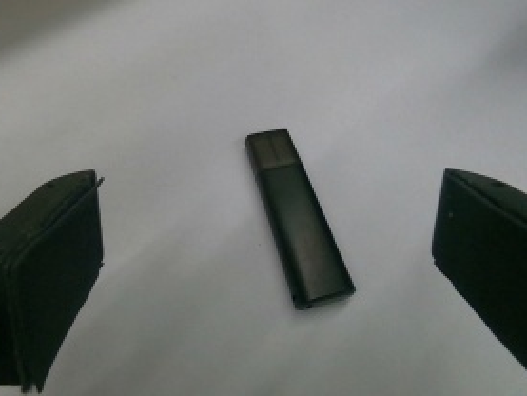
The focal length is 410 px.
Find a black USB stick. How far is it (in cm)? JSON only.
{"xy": [318, 280], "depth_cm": 12.0}
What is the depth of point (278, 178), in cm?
13.7
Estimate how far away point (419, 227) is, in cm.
14.0
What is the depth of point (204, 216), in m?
0.136
